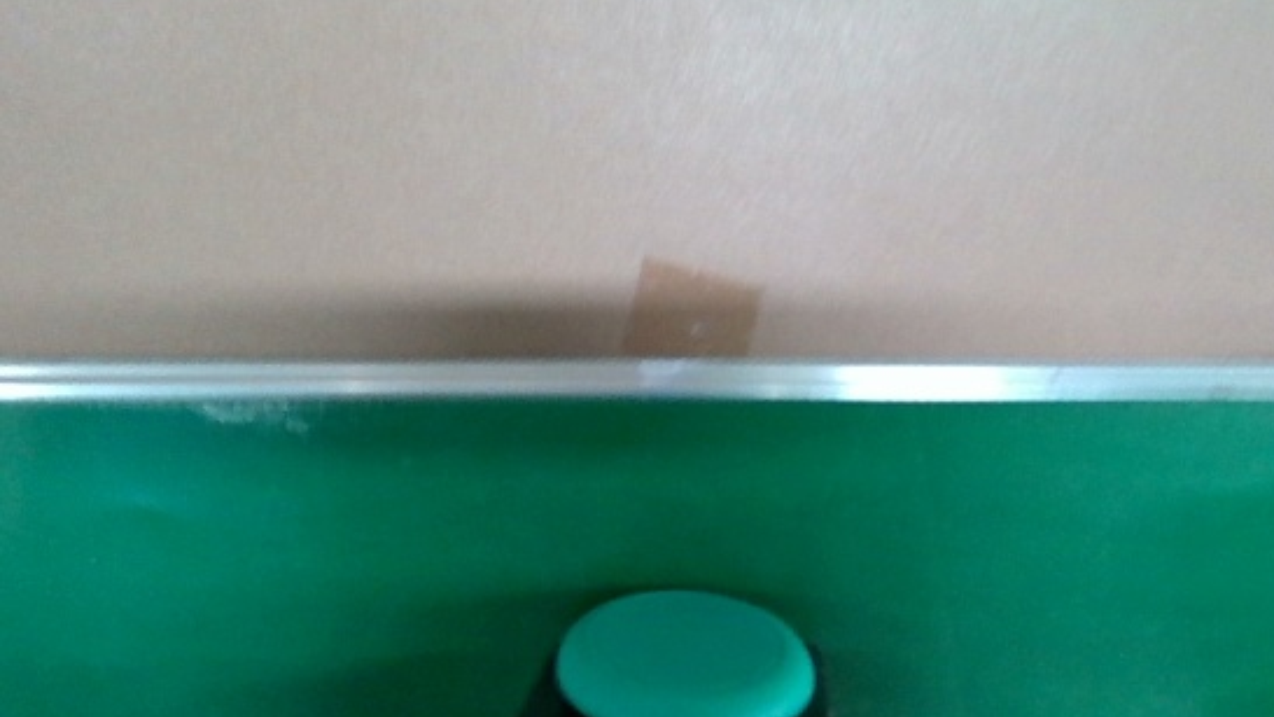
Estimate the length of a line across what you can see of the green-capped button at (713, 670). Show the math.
Real size ≈ 3.8 cm
Opposite edges: (558, 670), (813, 670)
Apparent size = 813 − 558 = 255 px
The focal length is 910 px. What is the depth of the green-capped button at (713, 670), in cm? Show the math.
Distance = focal length × real size ÷ apparent size = 910 × 3.8 ÷ 255 = 13.6 cm
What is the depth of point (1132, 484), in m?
0.158
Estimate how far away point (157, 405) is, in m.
0.145
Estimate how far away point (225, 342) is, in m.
0.211
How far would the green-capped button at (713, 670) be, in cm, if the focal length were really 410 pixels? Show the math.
Distance = focal length × real size ÷ apparent size = 410 × 3.8 ÷ 255 = 6.1 cm
